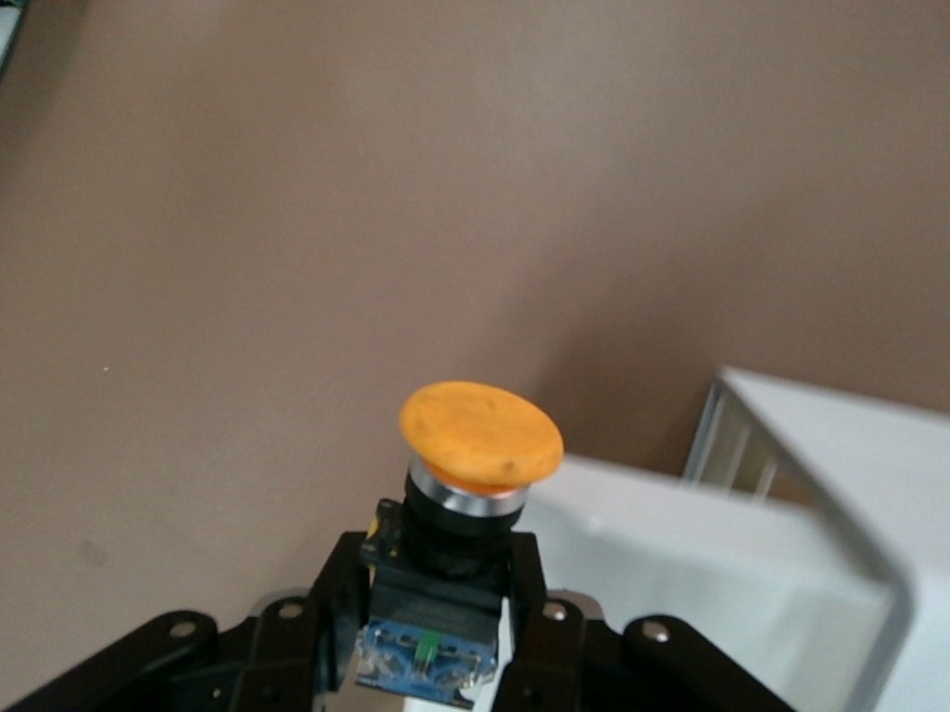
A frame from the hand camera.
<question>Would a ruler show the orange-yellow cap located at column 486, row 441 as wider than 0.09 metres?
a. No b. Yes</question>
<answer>a.</answer>
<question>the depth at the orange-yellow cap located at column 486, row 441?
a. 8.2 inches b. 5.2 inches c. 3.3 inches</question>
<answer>b.</answer>
